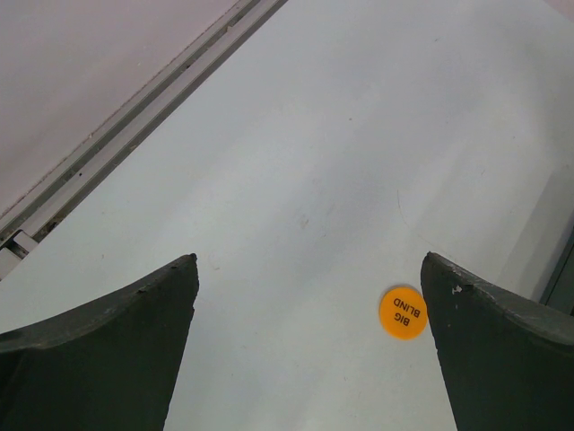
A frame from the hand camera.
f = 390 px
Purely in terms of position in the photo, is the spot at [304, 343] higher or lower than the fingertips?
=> lower
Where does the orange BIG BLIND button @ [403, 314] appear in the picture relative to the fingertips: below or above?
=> below
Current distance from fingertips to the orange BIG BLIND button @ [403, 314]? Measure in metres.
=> 0.249 m
